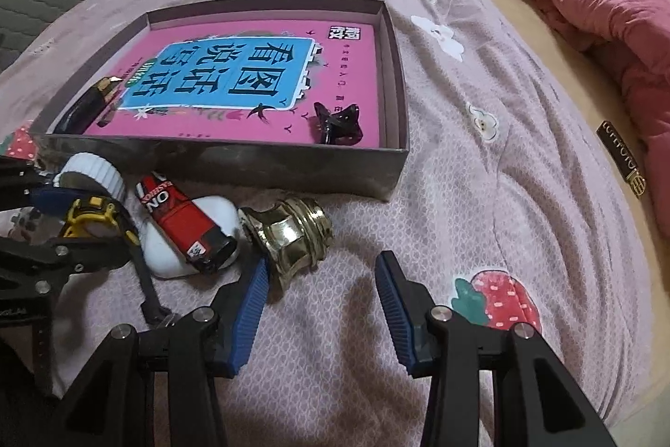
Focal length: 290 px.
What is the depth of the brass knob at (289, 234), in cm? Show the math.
Actual size ≈ 3.3 cm
Edge pixels: (262, 251), (325, 214)
Apparent size = √((325 − 262)² + (251 − 214)²) = 73 px
Depth = focal length × actual size / apparent size = 290 × 3.3 / 73 = 13.1 cm
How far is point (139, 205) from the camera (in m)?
0.16
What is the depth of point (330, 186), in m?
0.15
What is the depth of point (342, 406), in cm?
9.8
